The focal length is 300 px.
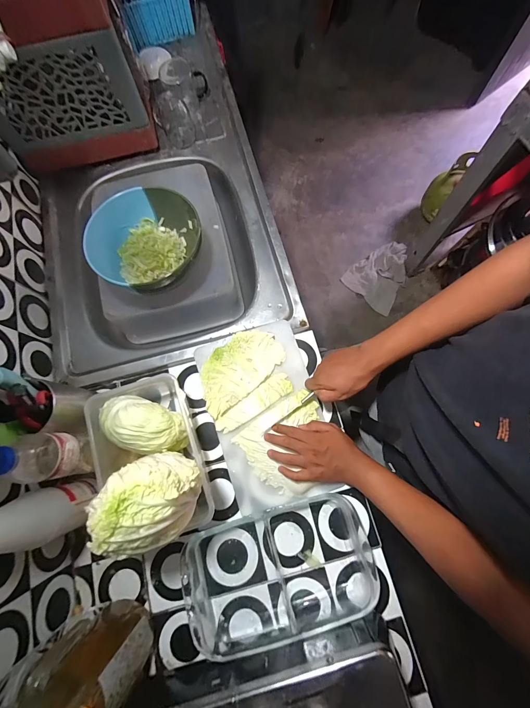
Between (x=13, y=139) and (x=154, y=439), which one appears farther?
(x=13, y=139)

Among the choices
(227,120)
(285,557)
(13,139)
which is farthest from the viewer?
(227,120)

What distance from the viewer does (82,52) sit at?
1.673 feet

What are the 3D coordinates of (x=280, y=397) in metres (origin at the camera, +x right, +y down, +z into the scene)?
(0.028, 0.081, 0.551)

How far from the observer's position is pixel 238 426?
54.4cm

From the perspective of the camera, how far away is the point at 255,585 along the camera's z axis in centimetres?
48.4

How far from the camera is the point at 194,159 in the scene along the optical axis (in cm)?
70.5

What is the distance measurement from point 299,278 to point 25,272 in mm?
1101

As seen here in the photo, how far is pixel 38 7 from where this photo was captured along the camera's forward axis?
450mm

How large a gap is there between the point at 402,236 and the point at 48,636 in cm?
175.6

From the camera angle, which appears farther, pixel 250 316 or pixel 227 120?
pixel 227 120

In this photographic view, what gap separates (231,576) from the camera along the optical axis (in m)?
0.486

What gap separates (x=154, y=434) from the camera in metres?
0.435

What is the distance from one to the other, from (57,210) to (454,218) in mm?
1274

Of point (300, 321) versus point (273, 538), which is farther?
point (300, 321)

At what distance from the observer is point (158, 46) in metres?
0.773

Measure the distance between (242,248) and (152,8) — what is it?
2.075ft

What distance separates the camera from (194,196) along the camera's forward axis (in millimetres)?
631

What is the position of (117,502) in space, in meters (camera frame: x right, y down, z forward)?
(-0.143, 0.144, 0.287)

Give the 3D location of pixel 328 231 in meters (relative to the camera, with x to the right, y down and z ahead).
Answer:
(0.333, -0.640, 1.549)

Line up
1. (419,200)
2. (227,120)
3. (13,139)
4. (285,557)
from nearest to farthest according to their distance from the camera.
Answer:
(285,557)
(13,139)
(227,120)
(419,200)

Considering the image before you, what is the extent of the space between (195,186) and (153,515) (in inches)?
24.60

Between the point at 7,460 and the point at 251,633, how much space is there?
42.8 centimetres
